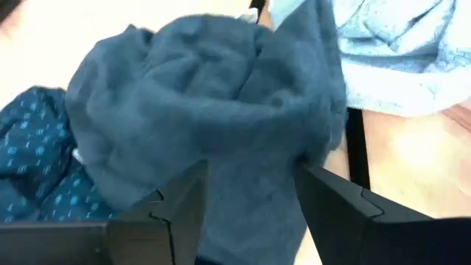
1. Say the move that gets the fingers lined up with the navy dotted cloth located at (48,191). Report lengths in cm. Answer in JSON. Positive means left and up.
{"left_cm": 14.6, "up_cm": -4.5}
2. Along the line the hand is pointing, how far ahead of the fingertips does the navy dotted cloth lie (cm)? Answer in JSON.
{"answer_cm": 5.1}
